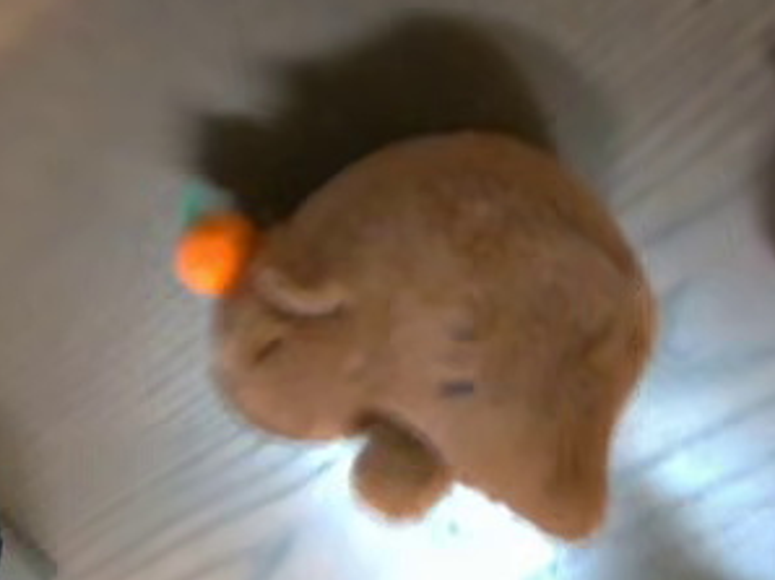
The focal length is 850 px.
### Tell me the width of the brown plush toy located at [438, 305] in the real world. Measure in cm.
10.8

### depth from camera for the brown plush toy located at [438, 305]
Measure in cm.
19.6

